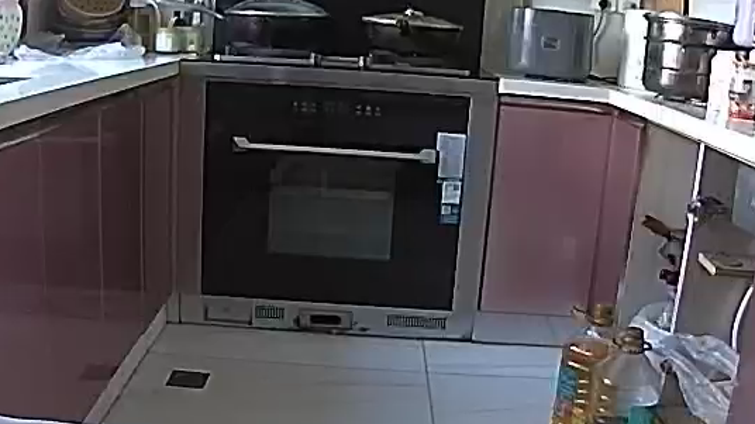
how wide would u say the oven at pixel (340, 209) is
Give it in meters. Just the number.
0.82
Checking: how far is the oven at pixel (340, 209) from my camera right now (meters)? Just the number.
2.52
